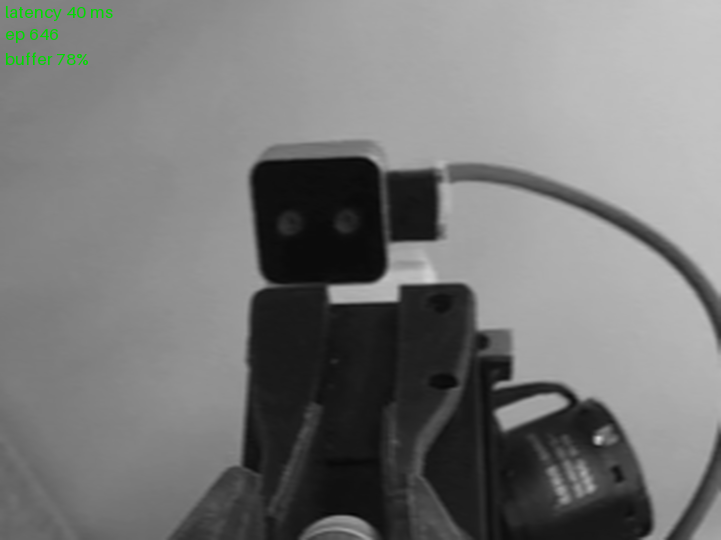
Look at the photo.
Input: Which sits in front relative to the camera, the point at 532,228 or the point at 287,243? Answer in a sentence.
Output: The point at 287,243 is in front.
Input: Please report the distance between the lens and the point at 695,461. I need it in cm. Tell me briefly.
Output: Roughly 81.2 centimetres.
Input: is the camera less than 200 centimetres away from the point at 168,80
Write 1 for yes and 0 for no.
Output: 1
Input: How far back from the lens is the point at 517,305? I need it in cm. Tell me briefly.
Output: Estimated at 78.9 centimetres.
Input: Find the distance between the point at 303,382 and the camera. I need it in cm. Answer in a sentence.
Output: That's 24.3 centimetres.
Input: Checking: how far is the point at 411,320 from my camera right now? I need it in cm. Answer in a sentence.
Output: Its depth is about 26.4 centimetres.
